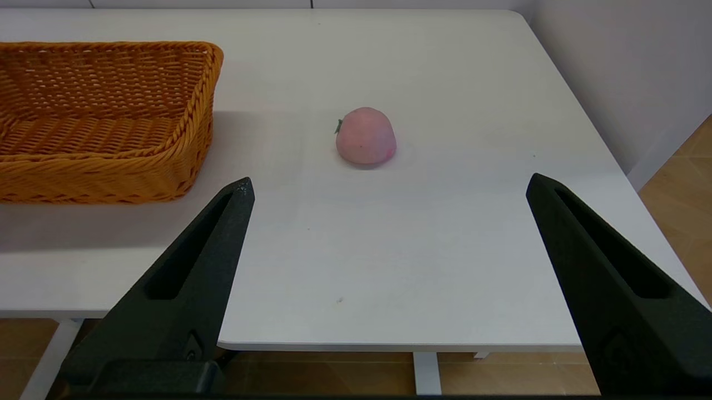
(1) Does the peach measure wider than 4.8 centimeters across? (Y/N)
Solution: Y
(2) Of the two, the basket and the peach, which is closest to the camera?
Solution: basket
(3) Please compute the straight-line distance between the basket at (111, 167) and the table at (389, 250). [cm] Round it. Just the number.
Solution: 26
